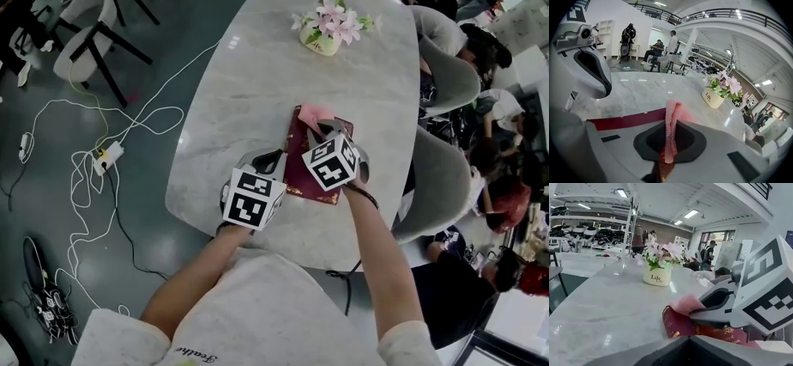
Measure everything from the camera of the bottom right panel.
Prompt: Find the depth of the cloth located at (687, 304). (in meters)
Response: Roughly 0.197 m

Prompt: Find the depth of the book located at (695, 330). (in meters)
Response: Roughly 0.189 m

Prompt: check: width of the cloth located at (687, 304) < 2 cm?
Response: No

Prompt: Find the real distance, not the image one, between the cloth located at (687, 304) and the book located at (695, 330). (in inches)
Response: Roughly 2.1 in

